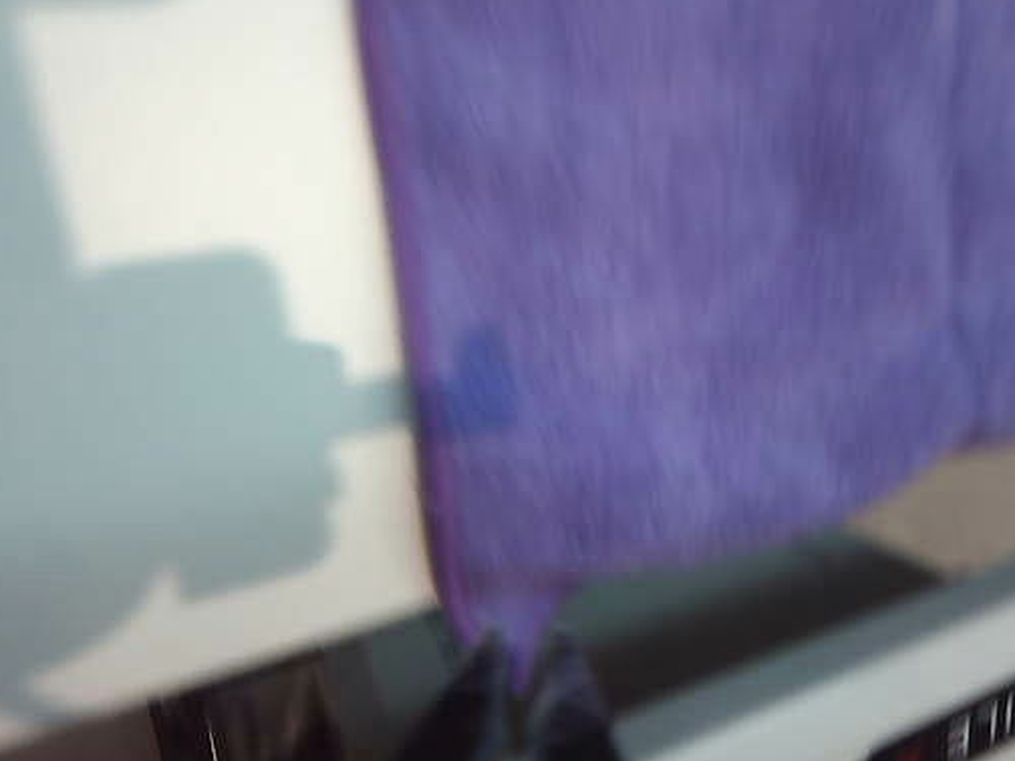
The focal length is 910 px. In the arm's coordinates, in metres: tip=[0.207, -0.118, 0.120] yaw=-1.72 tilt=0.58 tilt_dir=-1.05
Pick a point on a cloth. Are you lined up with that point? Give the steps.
Cloth: at (800, 158)
Where the gripper would land: (342, 419)
Offset right in the picture: about 0.108 m
Offset up in the picture: about 0.053 m
Picture right, in the arm's axes = (cos(yaw), sin(yaw)) = (cos(-1.72), sin(-1.72)) = (-0.149, -0.989)
Picture up, in the arm's axes = (-sin(yaw), cos(yaw)) = (0.989, -0.149)
Move = offset right * picture right + offset up * picture up = 0.108 * (-0.149, -0.989) + 0.053 * (0.989, -0.149) = (0.036, -0.115) m
Goal = tip + move = (0.207, -0.118) + (0.036, -0.115) = (0.243, -0.233) m
Length of the move = sqrt(0.036^2 + (-0.115)^2) = 0.121 m
Lined up (within 0.02 m)? 0.121 >= 0.02, so no
